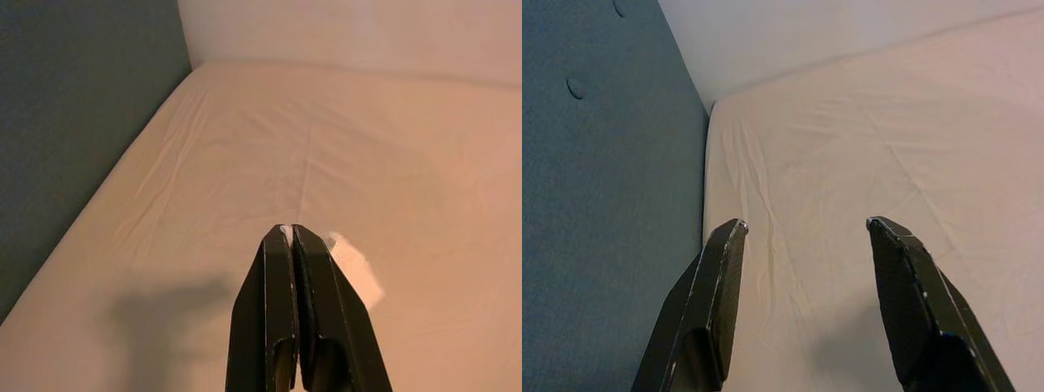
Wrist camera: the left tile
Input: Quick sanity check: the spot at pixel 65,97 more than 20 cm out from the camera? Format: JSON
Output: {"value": true}
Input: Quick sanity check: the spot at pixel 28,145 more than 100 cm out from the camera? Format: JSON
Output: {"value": false}
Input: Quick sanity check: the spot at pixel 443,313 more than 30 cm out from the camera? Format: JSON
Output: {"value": true}
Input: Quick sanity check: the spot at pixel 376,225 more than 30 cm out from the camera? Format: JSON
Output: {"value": true}
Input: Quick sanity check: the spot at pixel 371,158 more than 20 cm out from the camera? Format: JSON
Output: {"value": true}
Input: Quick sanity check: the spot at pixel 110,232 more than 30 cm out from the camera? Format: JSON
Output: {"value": true}
